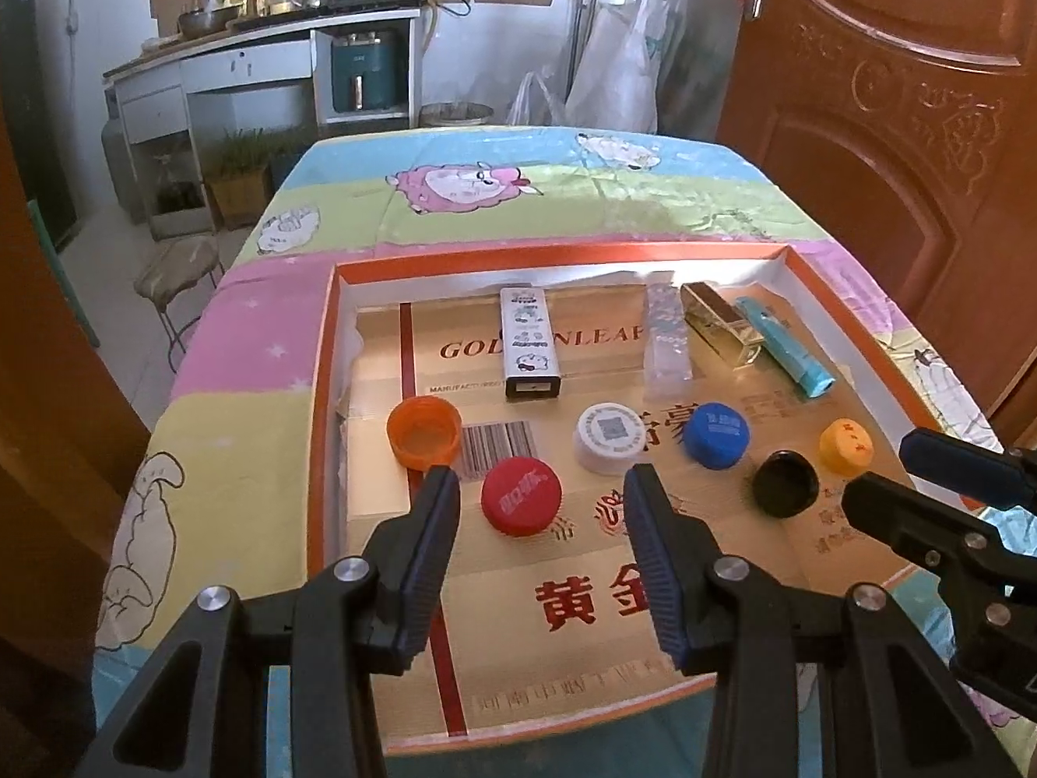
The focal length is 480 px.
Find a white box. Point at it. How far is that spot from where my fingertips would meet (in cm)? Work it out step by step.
Where the fingertips would meet: at (544, 478), depth ~ 13.1 cm
White box: at (527, 342), depth ~ 22.9 cm
Forward = object depth - fingertip depth = 22.9 - 13.1 = 9.8 cm
Right of the fingertips ~ -0.9 cm
Down from the fingertips ~ -4.0 cm
Total distance = sqrt(forward**2 + right**2 + down**2) = sqrt(9.8**2 + (-0.9)**2 + (-4.0)**2) = 10.6 cm
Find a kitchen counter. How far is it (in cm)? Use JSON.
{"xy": [278, 43], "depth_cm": 107.4}
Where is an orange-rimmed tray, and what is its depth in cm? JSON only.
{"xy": [319, 431], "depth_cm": 17.1}
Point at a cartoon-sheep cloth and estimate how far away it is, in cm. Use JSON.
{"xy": [472, 191], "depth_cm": 38.4}
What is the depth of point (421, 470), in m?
0.18
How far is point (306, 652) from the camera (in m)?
0.06
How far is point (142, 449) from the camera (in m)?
0.18
